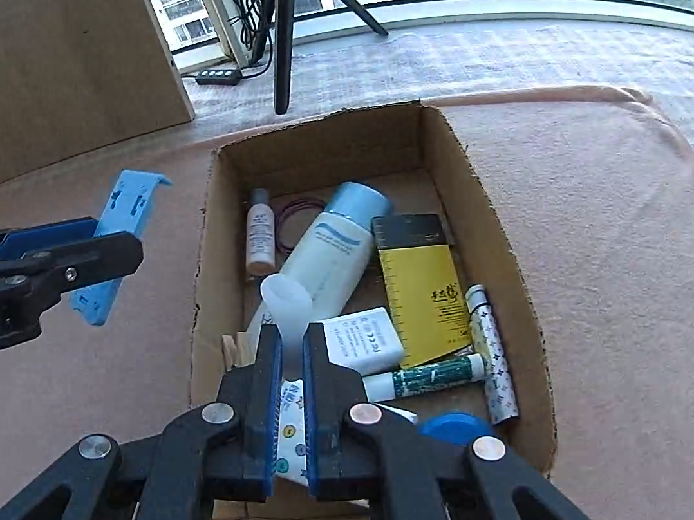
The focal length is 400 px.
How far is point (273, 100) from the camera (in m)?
0.41
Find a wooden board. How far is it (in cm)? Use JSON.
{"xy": [29, 55], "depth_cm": 38.7}
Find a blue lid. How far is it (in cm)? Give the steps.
Position in the image: (358, 203)
Edge pixels: (334, 193), (384, 216)
Size in pixels = sqrt((384 - 334)^2 + (216 - 193)^2) = 55 px
Real size: about 3.8 cm
Depth = focal length * real size / size in pixels = 400 * 3.8 / 55 = 27.6 cm
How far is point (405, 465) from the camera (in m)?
0.06
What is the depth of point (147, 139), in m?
0.46
